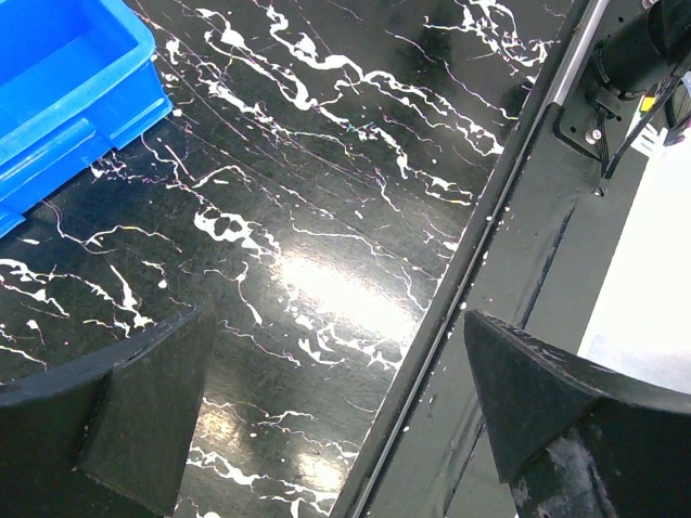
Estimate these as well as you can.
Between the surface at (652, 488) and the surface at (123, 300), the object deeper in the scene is the surface at (123, 300).
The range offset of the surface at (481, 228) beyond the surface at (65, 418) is 0.313 m.
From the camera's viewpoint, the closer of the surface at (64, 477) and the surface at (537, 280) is the surface at (64, 477).
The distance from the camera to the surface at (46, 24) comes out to 0.294 m.
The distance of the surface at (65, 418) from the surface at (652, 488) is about 0.092 m.
